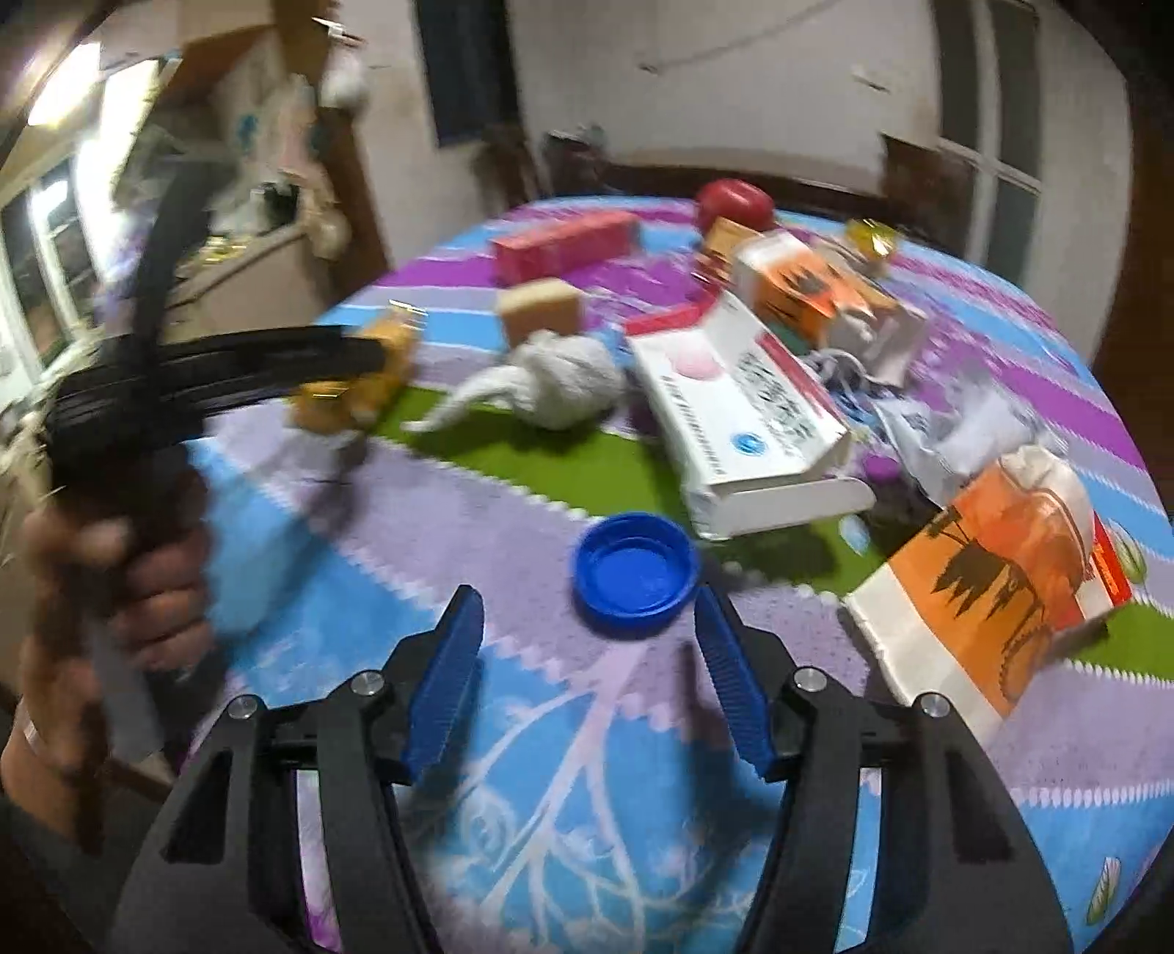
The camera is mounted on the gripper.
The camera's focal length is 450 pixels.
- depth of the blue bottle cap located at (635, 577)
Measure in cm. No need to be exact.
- around 15 cm
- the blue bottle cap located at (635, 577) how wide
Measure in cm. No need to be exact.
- around 4 cm
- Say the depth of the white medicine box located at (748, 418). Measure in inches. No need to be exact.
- around 6 in
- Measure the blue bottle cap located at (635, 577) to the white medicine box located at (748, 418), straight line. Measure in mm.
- around 74 mm
